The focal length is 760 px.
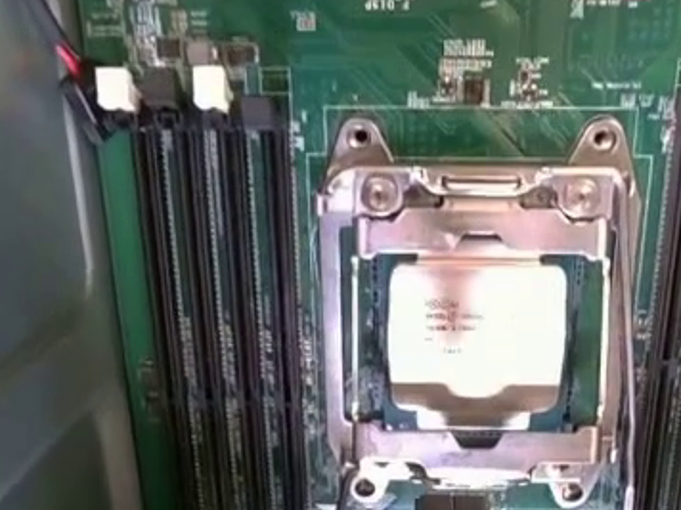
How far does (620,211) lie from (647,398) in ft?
0.166

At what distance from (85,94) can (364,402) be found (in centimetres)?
9.8

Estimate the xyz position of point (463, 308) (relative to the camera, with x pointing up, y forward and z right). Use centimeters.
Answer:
(-1.3, 17.9, 3.0)

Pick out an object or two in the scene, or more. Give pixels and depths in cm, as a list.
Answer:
- cpu (475, 342): 18.1 cm
- green motherboard (549, 16): 16.7 cm

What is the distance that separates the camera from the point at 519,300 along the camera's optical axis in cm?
17.7

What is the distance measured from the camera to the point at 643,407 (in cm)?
18.7

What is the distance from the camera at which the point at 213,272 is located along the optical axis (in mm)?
191

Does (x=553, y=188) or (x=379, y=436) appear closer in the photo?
(x=553, y=188)

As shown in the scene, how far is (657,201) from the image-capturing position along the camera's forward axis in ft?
0.570

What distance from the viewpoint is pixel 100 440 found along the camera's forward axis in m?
0.199

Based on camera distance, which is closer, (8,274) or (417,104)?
(8,274)

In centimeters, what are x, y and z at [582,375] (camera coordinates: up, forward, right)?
(-3.0, 18.5, 6.1)

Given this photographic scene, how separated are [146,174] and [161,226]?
13 millimetres

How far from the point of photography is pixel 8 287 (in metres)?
0.154

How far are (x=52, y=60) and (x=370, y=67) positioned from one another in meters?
0.070

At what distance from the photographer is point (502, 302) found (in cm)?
17.8

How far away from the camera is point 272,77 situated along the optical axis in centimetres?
17.8
